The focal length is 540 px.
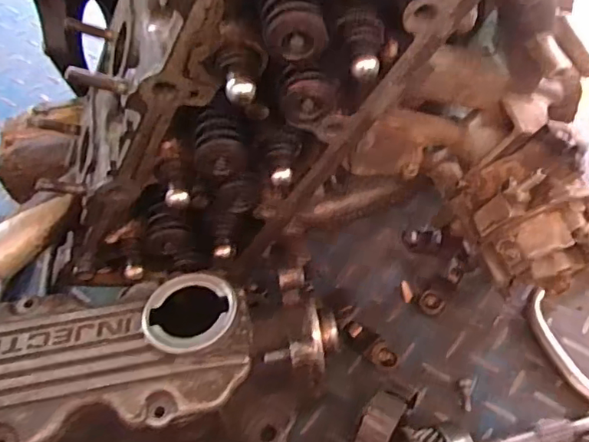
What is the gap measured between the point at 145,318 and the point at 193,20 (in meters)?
0.192

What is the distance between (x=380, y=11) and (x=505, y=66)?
14.7 centimetres

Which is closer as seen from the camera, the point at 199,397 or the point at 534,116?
the point at 199,397

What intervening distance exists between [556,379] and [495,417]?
0.060 m

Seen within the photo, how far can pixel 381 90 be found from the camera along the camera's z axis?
306 millimetres

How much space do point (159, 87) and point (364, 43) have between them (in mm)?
106

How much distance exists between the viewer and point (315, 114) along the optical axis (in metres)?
0.290

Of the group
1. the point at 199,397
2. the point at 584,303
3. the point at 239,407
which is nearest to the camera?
the point at 199,397

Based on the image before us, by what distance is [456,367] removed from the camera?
42.2 cm

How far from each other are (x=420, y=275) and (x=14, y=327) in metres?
0.300

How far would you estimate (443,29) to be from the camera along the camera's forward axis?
0.887ft

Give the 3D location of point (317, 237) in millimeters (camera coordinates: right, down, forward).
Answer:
(23, 15, 503)

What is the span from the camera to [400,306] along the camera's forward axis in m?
0.459

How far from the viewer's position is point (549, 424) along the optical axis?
36.0 cm

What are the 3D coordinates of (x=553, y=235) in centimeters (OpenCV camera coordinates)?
(18.1, 1.0, 35.7)

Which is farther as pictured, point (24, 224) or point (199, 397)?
point (24, 224)

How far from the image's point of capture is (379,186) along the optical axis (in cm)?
49.2

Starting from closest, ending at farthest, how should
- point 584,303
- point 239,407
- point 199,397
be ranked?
point 199,397
point 239,407
point 584,303

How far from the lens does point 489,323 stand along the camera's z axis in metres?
0.441

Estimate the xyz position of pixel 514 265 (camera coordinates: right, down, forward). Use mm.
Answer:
(161, 32, 376)

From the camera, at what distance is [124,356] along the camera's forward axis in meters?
0.356

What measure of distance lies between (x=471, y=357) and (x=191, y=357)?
21.8 centimetres

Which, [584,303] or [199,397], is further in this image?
[584,303]
